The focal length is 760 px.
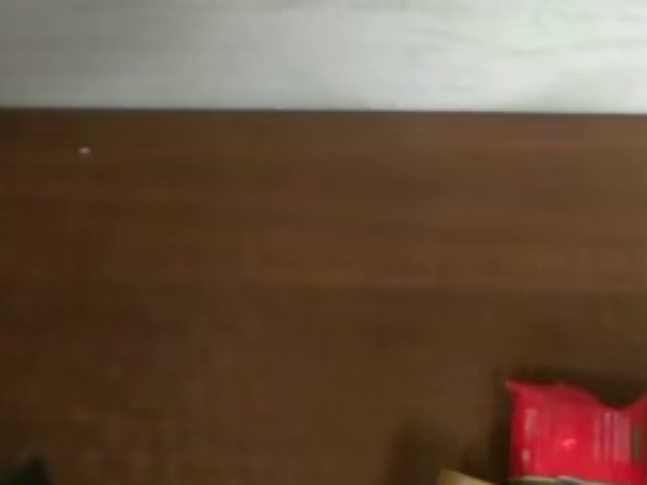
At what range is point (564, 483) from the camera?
0.432 m

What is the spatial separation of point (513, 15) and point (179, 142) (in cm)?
28.7

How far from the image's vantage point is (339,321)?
54.1cm

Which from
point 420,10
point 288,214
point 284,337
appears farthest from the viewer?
point 288,214

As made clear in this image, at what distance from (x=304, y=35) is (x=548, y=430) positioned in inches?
12.38

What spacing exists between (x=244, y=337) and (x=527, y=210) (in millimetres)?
226

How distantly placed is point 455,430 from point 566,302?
4.69 inches

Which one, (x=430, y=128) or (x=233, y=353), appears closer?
(x=233, y=353)

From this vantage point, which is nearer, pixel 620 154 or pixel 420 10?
pixel 420 10

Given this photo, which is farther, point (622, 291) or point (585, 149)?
point (585, 149)

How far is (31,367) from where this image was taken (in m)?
0.567

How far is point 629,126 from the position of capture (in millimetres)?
564

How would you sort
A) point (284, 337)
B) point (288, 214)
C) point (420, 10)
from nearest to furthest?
1. point (420, 10)
2. point (284, 337)
3. point (288, 214)

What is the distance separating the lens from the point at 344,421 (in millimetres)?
510

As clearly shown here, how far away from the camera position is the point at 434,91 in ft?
1.903

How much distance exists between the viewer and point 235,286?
567 millimetres

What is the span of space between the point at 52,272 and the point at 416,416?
0.295 metres

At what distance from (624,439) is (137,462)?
0.316 meters

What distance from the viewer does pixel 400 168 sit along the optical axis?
1.918 feet

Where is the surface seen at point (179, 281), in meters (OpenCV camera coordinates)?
(-0.103, 0.029, 0.575)

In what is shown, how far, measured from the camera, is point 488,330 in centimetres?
51.7

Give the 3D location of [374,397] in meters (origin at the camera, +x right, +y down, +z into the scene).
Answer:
(0.036, 0.105, 0.513)

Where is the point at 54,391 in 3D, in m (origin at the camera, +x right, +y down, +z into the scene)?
(-0.183, 0.103, 0.556)
